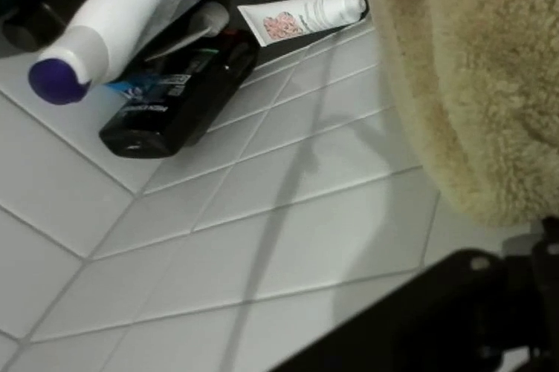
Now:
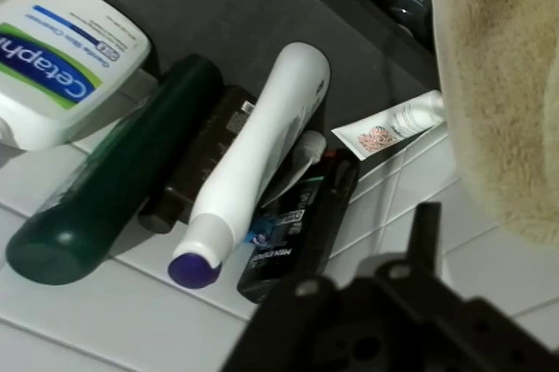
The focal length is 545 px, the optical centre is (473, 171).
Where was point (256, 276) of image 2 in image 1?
[123, 125]
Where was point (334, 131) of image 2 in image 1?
[240, 8]
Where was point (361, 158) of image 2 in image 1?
[262, 44]
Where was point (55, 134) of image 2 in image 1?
out of view
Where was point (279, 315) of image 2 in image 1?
on the gripper
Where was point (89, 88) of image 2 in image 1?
out of view
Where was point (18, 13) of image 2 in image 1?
out of view
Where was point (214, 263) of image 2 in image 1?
[82, 79]
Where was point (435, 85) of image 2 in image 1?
out of view
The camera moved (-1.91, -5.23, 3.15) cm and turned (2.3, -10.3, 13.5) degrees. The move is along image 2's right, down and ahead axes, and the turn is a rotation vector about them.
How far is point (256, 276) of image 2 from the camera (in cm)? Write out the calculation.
Same point in image 1: (123, 125)
Lens distortion: small
Without the rotation = (123, 125) rotated by (-2.3, 10.3, -13.5) degrees = (249, 215)
Disparity in y = 215 - 276 = -61 px
Pixels from centre = 215 - 171 = 44 px
Depth = (focal length · move down - pixels from centre · move ahead) / disparity = (545 · (-5.23) - 44 · 3.15) / (-61) = (-2850.35 - 138.6) / (-61) = -2988.95 / (-61) = 49.0 cm
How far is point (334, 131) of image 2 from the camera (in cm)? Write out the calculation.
Same point in image 1: (240, 8)
Lens distortion: small
Without the rotation = (240, 8) rotated by (-2.3, 10.3, -13.5) degrees = (323, 84)
Disparity in y = 84 - 131 = -47 px
Pixels from centre = 84 - 171 = -87 px
Depth = (focal length · move down - pixels from centre · move ahead) / disparity = (545 · (-5.23) - (-87) · 3.15) / (-47) = (-2850.35 - (-274.05)) / (-47) = -2576.3 / (-47) = 54.8 cm
